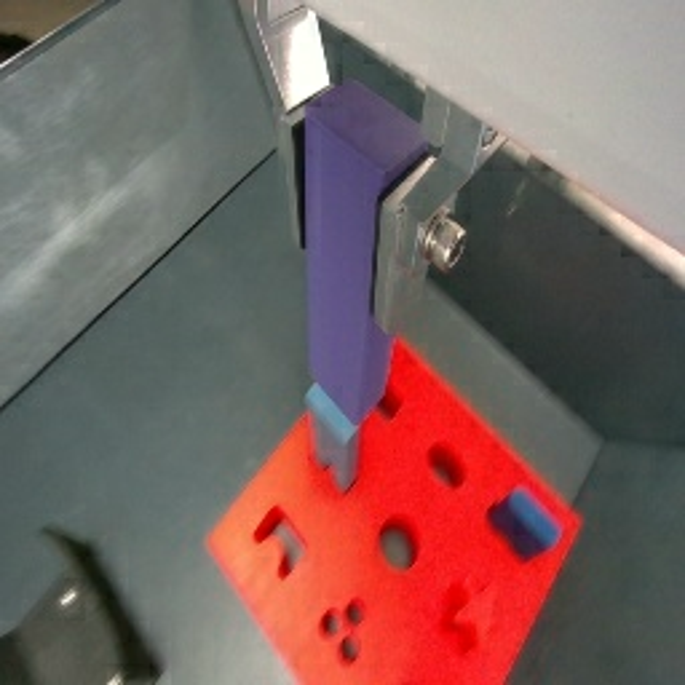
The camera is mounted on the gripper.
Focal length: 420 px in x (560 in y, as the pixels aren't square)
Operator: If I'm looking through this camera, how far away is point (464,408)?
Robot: Somewhere near 39.9 cm.
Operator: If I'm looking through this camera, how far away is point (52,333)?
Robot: Somewhere near 47.4 cm.
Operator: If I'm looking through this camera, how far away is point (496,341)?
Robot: Somewhere near 47.7 cm.
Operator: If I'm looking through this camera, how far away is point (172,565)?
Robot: Somewhere near 39.9 cm.
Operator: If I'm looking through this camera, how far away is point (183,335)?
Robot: Somewhere near 49.2 cm.
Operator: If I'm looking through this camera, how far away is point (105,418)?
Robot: Somewhere near 45.6 cm.
